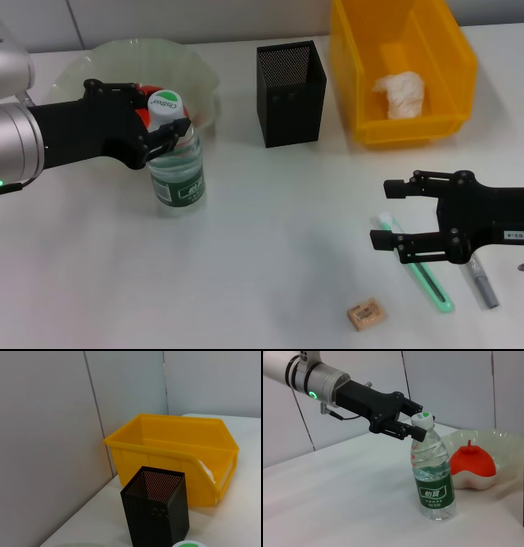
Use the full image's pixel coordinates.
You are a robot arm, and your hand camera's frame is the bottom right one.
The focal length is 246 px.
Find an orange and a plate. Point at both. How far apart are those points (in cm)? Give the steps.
Orange: at (472, 463), depth ≈ 46.2 cm
Plate: at (495, 438), depth ≈ 56.5 cm
Gap in the image plane ≈ 9.7 cm
Depth gap = 56.5 − 46.2 = 10.3 cm
Straight-line distance = √(gap in the image plane² + depth gap²) = √(9.7² + 10.3²) = 14.1 cm
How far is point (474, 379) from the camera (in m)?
0.663
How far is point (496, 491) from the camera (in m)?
0.458
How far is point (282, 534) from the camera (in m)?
0.465
